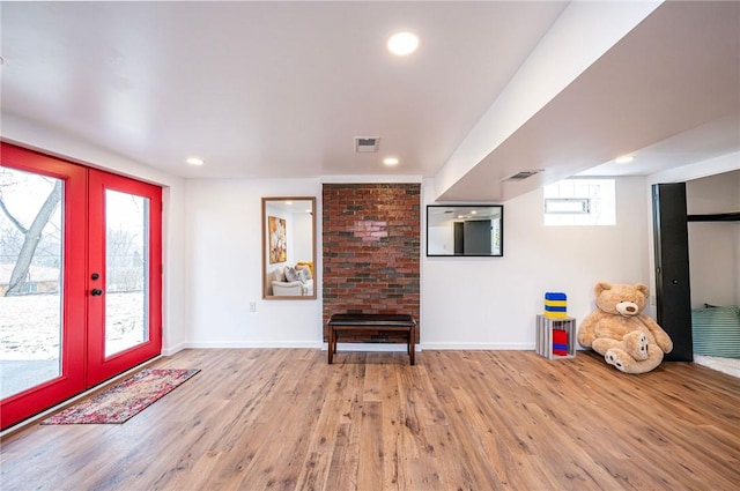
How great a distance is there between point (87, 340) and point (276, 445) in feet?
7.16

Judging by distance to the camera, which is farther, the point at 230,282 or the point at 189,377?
the point at 230,282

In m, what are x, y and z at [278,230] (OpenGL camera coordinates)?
(-1.26, 0.21, -4.30)

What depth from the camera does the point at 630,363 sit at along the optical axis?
3.29 m

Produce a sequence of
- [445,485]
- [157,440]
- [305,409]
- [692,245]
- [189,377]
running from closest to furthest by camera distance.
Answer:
[445,485]
[157,440]
[305,409]
[189,377]
[692,245]

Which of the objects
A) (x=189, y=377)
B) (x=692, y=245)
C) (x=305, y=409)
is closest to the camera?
(x=305, y=409)

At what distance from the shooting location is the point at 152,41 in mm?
1408

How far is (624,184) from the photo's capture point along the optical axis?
4.06 metres

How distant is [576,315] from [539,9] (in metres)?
3.94

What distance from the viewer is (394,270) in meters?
4.09

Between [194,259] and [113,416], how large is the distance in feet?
7.15

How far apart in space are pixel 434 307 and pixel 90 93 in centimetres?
382

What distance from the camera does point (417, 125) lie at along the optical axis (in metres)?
2.36

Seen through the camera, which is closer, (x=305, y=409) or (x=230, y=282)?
(x=305, y=409)

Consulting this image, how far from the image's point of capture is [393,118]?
224 centimetres

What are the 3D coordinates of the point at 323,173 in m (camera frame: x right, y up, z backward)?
(-0.59, 0.91, -3.97)

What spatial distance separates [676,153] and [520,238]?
5.50 feet

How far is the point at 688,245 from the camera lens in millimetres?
3893

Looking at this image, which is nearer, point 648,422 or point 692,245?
point 648,422

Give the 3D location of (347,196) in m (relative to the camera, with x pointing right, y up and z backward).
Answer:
(-0.30, 0.64, -4.11)

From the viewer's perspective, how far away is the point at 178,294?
13.6 feet

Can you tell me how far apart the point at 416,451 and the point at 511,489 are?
569 millimetres

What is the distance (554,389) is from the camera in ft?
9.62
